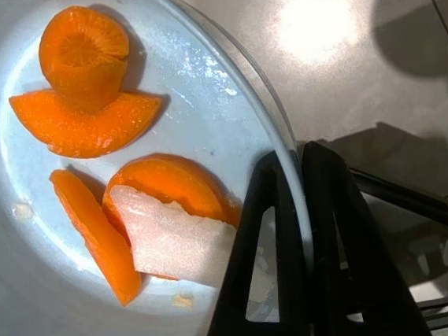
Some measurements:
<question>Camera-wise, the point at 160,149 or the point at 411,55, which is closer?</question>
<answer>the point at 160,149</answer>
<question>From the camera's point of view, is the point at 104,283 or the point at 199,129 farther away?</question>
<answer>the point at 104,283</answer>
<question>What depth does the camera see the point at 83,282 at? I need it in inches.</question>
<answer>about 5.9 inches</answer>
